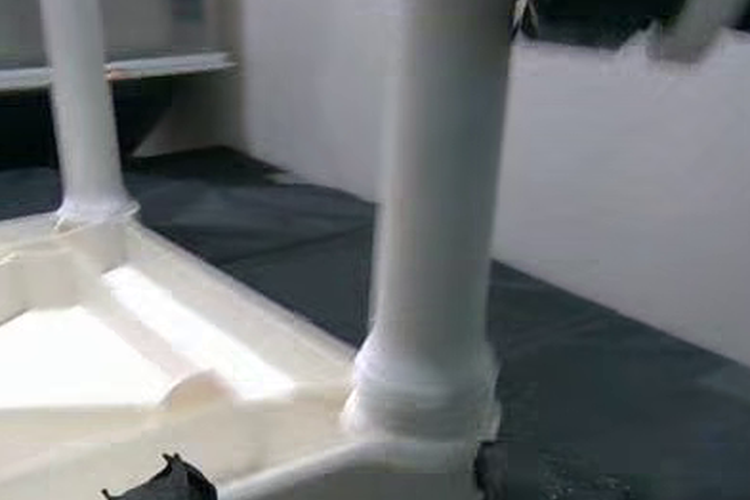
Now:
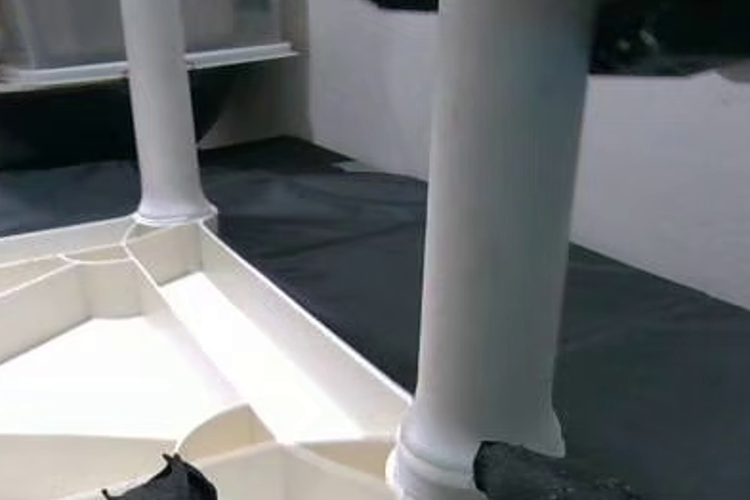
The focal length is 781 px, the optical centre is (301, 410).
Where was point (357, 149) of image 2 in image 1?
[289, 161]
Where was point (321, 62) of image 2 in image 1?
[256, 73]
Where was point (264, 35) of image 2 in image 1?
[199, 45]
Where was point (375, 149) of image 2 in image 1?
[309, 162]
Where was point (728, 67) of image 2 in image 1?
moved
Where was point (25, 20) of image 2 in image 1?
out of view
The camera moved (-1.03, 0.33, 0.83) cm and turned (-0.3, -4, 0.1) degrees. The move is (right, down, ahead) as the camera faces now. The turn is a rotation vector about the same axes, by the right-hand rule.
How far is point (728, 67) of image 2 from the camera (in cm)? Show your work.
Same point in image 1: it moved, so can't triangulate
Depth ≈ 16.3 cm
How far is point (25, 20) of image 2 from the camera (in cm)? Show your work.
Same point in image 1: out of view, so can't triangulate
Depth ≈ 71.2 cm
